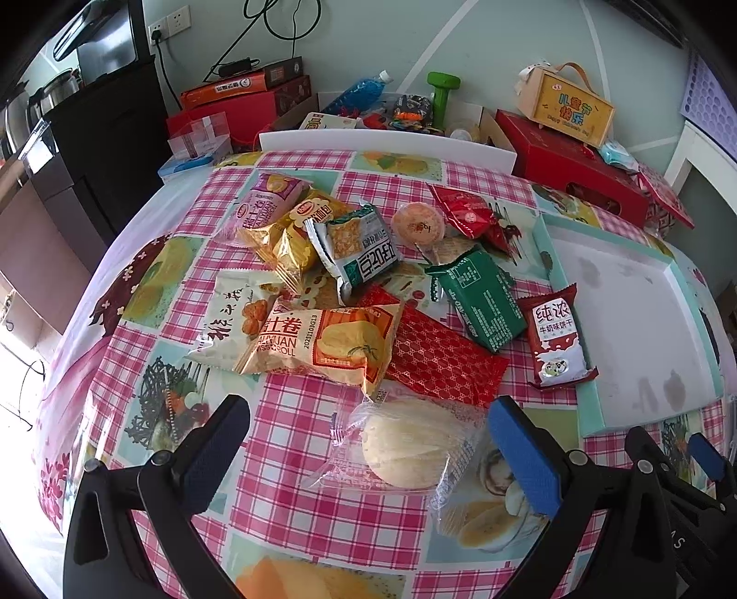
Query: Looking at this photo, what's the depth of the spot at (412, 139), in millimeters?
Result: about 348 mm
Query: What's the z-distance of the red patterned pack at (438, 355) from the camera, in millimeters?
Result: about 191 mm
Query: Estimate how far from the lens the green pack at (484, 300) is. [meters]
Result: about 0.189 m
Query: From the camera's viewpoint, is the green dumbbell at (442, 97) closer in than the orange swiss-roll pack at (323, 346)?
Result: no
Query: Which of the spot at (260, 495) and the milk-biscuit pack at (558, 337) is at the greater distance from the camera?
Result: the milk-biscuit pack at (558, 337)
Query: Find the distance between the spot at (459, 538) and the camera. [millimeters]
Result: about 131 mm
